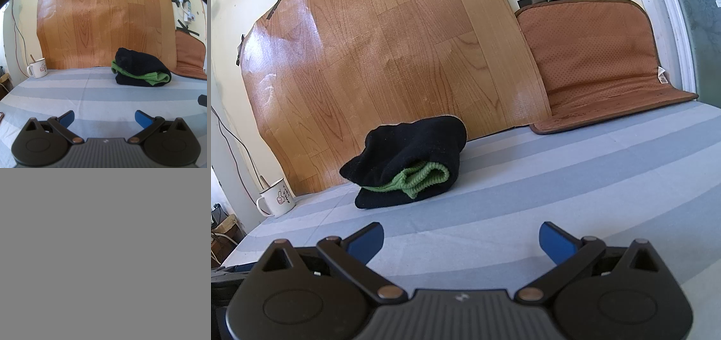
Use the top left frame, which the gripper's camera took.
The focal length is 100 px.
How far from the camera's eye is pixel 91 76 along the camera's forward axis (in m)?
0.345

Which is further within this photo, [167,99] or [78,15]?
[78,15]

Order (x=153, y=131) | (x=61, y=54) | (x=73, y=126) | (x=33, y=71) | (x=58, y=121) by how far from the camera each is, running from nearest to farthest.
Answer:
(x=153, y=131) < (x=58, y=121) < (x=73, y=126) < (x=33, y=71) < (x=61, y=54)

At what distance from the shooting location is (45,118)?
0.547 feet

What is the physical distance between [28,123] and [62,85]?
24.5 centimetres

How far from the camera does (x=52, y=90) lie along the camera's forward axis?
269 millimetres

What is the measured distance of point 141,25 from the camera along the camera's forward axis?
35.5 cm

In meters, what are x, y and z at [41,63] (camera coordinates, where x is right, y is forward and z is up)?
(-0.296, 0.363, 0.115)

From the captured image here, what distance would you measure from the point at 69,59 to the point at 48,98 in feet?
0.947

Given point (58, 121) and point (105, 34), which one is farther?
point (105, 34)

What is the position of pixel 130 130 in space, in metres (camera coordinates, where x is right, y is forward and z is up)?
(0.040, 0.145, -0.070)

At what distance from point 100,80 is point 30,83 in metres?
0.309

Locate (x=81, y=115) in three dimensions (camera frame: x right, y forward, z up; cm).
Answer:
(-4.8, 17.9, -5.5)

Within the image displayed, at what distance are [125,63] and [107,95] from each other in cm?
9.6

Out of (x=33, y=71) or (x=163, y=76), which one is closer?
(x=163, y=76)

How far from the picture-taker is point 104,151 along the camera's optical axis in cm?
4.8

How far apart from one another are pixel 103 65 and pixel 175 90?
0.345m

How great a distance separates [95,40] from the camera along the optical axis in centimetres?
40.9

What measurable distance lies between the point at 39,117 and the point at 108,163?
0.644 feet

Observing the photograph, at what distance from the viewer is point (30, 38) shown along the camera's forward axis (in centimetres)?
38.3

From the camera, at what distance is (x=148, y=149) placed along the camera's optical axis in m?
0.047

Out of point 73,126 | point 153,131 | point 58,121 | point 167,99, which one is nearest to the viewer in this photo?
point 153,131

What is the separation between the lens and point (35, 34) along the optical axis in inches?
14.66
